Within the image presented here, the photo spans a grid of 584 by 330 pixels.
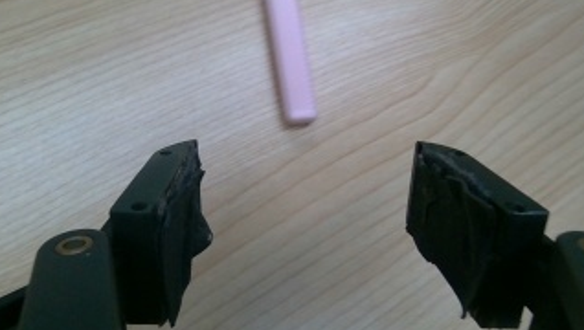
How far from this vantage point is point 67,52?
0.427ft

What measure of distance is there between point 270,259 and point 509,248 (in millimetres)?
85

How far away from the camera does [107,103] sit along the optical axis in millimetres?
132

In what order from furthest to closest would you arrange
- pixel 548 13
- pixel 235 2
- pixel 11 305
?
pixel 548 13 → pixel 235 2 → pixel 11 305

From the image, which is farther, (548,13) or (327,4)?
(548,13)

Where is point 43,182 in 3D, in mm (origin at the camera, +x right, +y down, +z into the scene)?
(-81, 6, 124)

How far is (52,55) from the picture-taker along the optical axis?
0.13 meters

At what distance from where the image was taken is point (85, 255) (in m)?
0.06

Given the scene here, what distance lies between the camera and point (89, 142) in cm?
12.9

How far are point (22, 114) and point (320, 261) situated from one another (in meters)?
0.11

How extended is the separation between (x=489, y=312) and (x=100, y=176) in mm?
116

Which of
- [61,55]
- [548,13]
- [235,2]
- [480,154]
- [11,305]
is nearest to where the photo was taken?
[11,305]

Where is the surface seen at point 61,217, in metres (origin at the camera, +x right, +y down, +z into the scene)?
(-0.075, 0.017, 0.124)

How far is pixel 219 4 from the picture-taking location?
0.484 ft

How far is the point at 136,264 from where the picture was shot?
2.82 inches

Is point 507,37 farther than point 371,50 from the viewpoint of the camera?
Yes

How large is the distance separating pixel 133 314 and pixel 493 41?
18.2 centimetres

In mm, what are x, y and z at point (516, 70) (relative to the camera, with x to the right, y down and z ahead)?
(100, -42, 185)

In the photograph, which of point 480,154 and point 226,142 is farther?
point 480,154

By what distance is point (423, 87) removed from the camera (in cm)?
16.9

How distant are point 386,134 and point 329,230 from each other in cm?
4.5

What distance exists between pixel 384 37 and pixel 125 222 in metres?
0.13

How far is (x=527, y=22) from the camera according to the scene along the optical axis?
190mm
